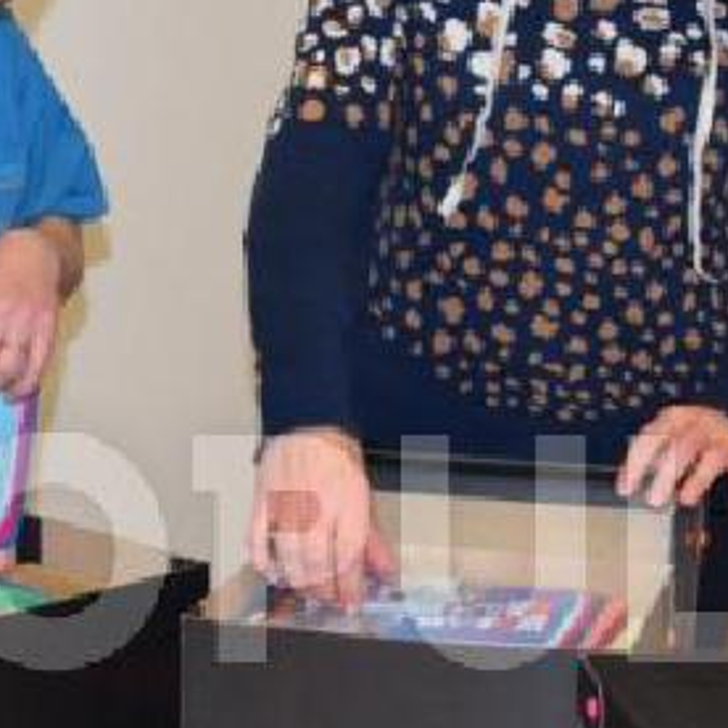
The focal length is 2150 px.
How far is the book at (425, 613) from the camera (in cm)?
112.1
